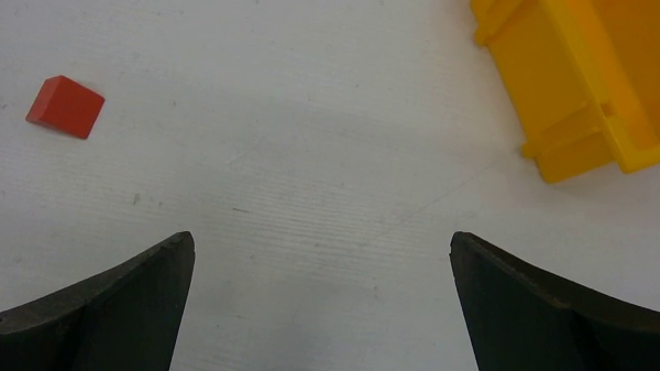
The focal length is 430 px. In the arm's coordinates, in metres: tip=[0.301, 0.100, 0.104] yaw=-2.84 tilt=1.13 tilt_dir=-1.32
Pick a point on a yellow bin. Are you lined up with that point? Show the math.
Yellow bin: at (585, 53)
Spot straight below the gripper: (307, 257)
Error right in the picture ≈ 0.141 m
Error up in the picture ≈ 0.101 m
Picture right, in the arm's axes = (cos(yaw), sin(yaw)) = (cos(-2.84), sin(-2.84)) = (-0.955, -0.297)
Picture up, in the arm's axes = (-sin(yaw), cos(yaw)) = (0.297, -0.955)
Move = error right × picture right + error up × picture up = 0.141 × (-0.955, -0.297) + 0.101 × (0.297, -0.955) = (-0.105, -0.138) m
Goal = tip + move = (0.301, 0.100) + (-0.105, -0.138) = (0.196, -0.038) m
Distance to move = √((-0.105)² + (-0.138)²) = 0.173 m
Lined up (within 0.02 m)? 0.173 ≥ 0.02, so no
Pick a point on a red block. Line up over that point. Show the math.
Red block: at (66, 107)
Spot straight below the gripper: (307, 257)
Error right in the picture ≈ -0.141 m
Error up in the picture ≈ 0.084 m
Picture right, in the arm's axes = (cos(yaw), sin(yaw)) = (cos(-2.84), sin(-2.84)) = (-0.955, -0.297)
Picture up, in the arm's axes = (-sin(yaw), cos(yaw)) = (0.297, -0.955)
Move = error right × picture right + error up × picture up = -0.141 × (-0.955, -0.297) + 0.084 × (0.297, -0.955) = (0.160, -0.038) m
Goal = tip + move = (0.301, 0.100) + (0.160, -0.038) = (0.461, 0.062) m
Distance to move = √(0.160² + (-0.038)²) = 0.164 m
Lined up before moving (within 0.02 m)? 0.164 ≥ 0.02, so no
